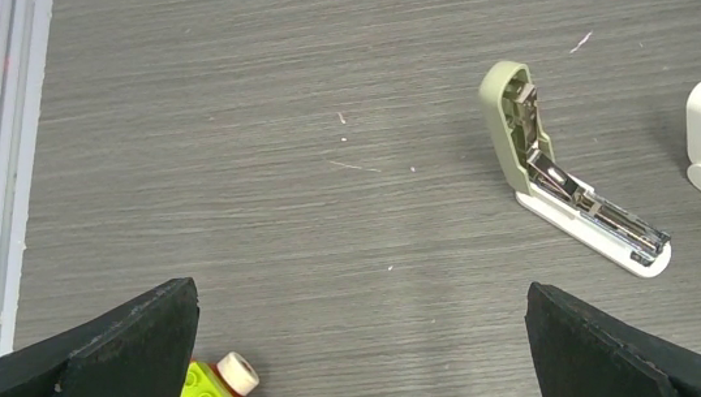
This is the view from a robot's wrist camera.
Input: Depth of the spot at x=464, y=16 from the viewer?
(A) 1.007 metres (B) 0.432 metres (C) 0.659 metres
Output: B
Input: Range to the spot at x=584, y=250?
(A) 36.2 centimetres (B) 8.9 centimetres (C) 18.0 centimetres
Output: A
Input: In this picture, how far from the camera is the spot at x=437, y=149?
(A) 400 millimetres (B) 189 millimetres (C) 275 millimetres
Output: A
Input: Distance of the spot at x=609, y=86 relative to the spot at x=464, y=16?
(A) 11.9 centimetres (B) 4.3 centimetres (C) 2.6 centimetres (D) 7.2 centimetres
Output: A
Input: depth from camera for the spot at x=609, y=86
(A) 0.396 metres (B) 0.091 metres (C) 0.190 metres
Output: A
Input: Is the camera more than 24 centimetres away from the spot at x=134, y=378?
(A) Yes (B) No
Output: B
